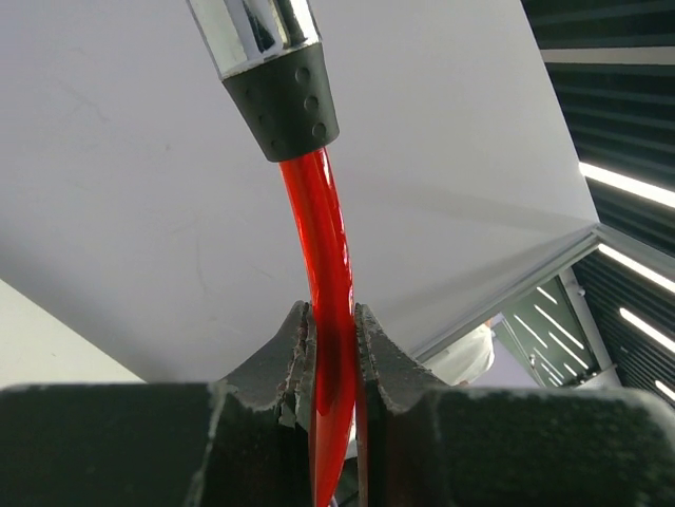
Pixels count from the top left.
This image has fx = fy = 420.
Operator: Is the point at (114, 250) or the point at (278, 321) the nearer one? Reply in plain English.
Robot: Depth-wise, of the point at (114, 250) and the point at (278, 321), the nearer is the point at (114, 250).
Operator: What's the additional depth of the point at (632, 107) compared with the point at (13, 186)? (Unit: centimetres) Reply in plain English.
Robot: The additional distance from the camera to the point at (632, 107), beyond the point at (13, 186), is 155.2 cm.
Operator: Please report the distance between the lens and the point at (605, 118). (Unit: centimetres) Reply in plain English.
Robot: The depth of the point at (605, 118) is 239.8 cm.
